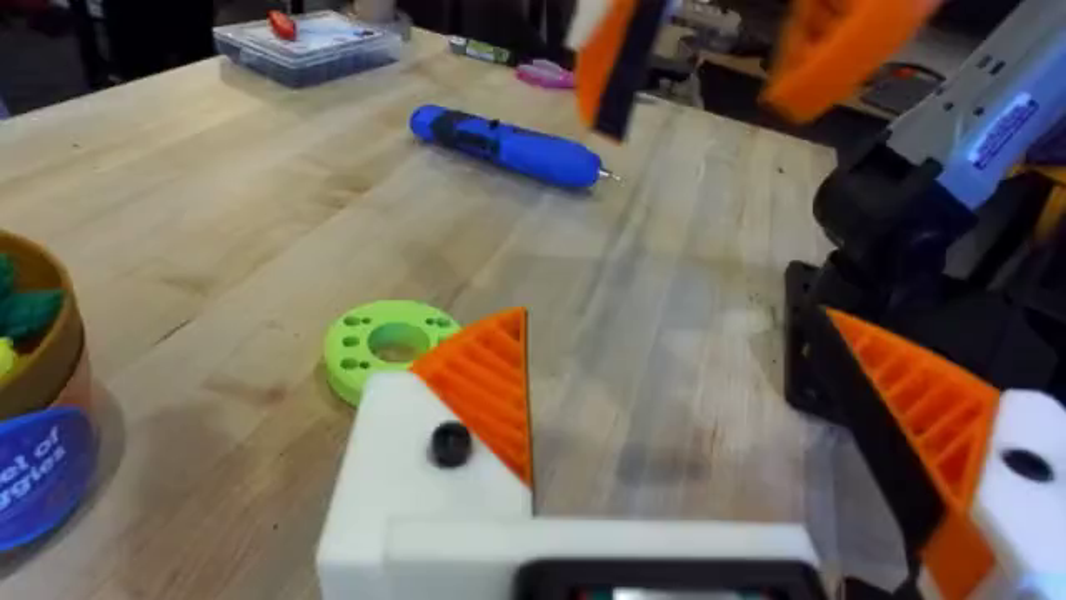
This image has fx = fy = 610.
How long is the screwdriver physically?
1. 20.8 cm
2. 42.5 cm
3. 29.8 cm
1. 20.8 cm
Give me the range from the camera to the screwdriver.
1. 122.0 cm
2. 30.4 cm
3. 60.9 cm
3. 60.9 cm
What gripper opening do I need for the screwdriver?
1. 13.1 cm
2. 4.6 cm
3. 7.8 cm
2. 4.6 cm
